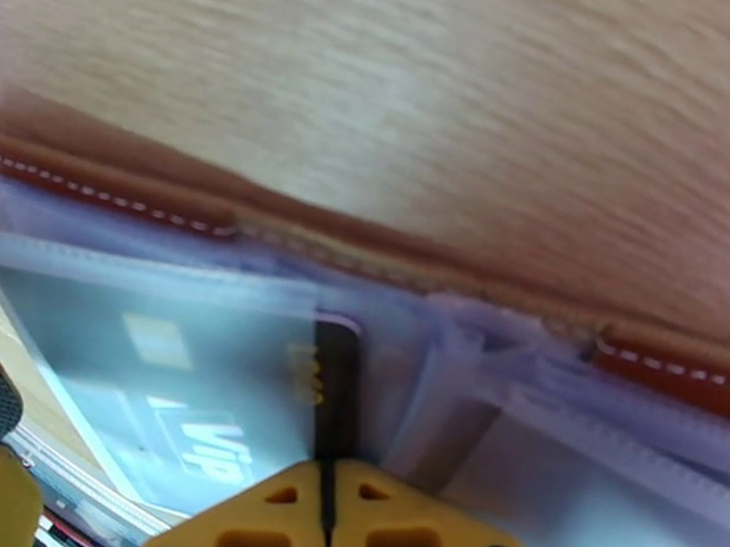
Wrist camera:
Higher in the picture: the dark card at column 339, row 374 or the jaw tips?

the dark card at column 339, row 374

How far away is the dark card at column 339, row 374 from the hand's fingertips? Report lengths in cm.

approx. 3.3 centimetres

